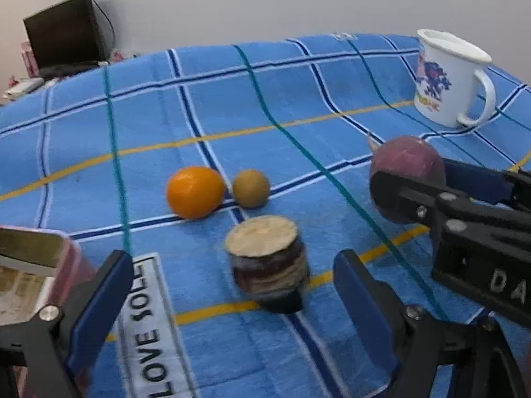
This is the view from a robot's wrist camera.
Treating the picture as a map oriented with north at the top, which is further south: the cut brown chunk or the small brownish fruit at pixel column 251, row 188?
the cut brown chunk
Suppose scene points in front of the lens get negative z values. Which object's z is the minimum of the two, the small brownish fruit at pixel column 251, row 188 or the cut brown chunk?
the small brownish fruit
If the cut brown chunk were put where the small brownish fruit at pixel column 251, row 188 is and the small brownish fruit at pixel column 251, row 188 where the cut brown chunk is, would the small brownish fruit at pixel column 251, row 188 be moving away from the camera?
no
